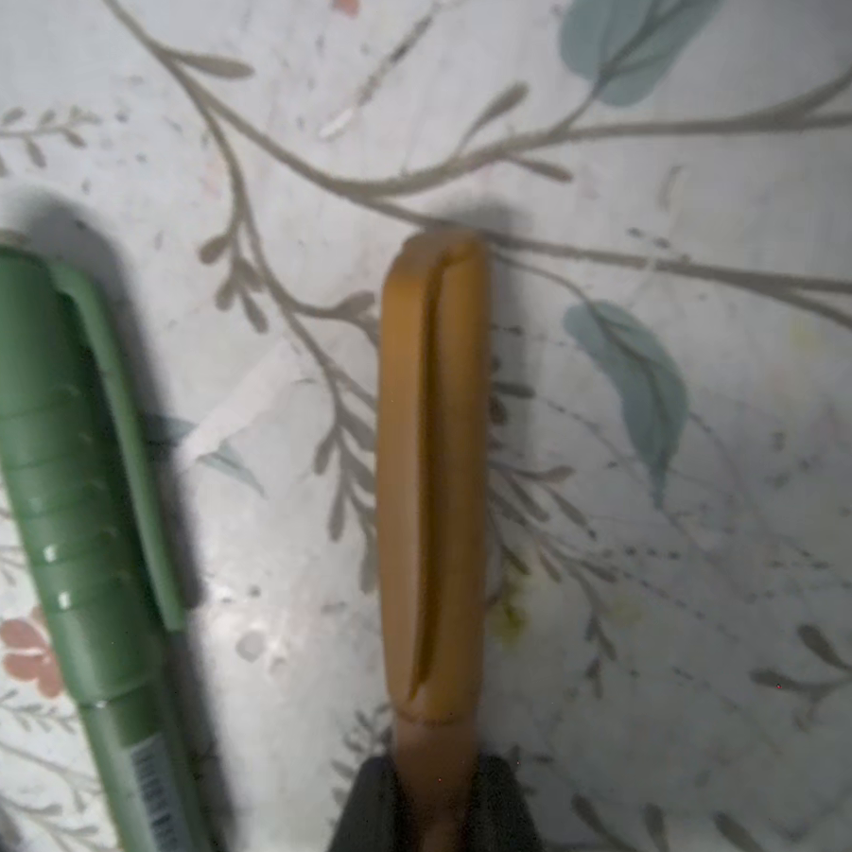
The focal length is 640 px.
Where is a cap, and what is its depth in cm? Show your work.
Location: (433, 470)
Endpoints: (376, 476), (485, 478)
Apparent size = sqrt((485 - 376)^2 + (478 - 476)^2) = 109 px
Real size ≈ 1.3 cm
Depth = focal length * real size / apparent size = 640 * 1.3 / 109 = 7.6 cm
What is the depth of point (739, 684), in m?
0.09
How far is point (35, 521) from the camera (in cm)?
8.3
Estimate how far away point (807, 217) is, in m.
0.08
